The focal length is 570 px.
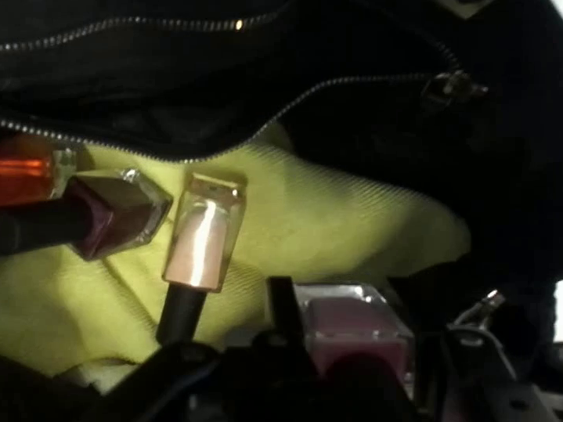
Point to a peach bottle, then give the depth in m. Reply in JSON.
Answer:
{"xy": [201, 251], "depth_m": 0.236}

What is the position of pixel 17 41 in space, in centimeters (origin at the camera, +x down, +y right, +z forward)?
(-5.0, -7.8, 16.5)

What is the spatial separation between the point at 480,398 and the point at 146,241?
0.174 m

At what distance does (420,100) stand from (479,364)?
13.0 cm

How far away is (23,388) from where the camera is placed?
20.3 centimetres

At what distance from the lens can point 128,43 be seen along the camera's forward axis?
0.182 meters

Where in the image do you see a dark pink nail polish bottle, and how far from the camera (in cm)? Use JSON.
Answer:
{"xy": [354, 322], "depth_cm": 15.0}

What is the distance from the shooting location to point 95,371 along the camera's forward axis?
0.828ft

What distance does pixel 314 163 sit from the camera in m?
0.249

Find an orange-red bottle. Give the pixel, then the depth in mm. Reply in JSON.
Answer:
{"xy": [7, 174], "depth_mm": 219}

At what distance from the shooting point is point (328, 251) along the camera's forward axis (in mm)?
258

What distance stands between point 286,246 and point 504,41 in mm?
117

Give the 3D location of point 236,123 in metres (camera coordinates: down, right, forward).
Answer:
(-0.034, -0.018, 0.225)

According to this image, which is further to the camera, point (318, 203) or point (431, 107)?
point (318, 203)

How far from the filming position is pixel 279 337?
0.126 meters

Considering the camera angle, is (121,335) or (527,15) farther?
(121,335)

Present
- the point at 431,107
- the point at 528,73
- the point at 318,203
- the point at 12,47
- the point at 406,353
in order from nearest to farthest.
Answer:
the point at 406,353 → the point at 12,47 → the point at 528,73 → the point at 431,107 → the point at 318,203

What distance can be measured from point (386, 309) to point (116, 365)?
5.92 inches

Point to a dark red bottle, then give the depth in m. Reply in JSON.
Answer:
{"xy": [119, 214], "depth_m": 0.219}

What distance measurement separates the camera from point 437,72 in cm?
21.5

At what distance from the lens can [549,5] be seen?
172mm
